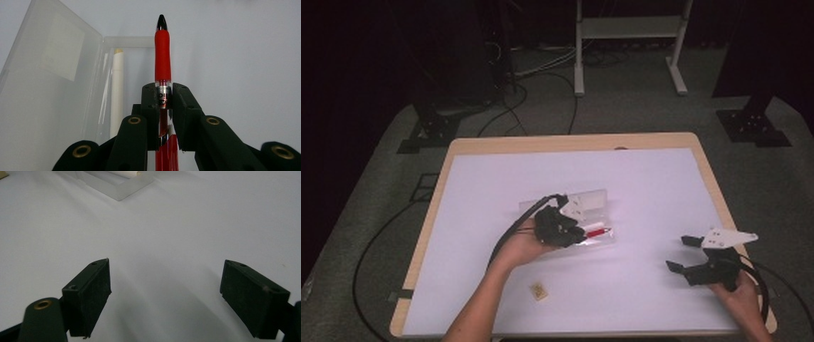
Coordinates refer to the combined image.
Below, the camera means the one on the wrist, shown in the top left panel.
Along the camera's viewing axis, the white pen @ (117, 93) is 164 mm out.
The depth of the surface at (153, 10) is 213 mm.
The estimated distance from the white pen @ (117, 93) to the surface at (13, 36) is 189 mm.
The surface at (18, 63) sits 112 mm from the camera.
The direct distance between the surface at (246, 77) and the surface at (153, 10) works out to 146 mm.
From the look of it, the surface at (13, 36) is 220 mm from the camera.
Seen from the camera, the surface at (103, 97) lies at a depth of 177 mm.
The surface at (200, 78) is at a depth of 176 mm.
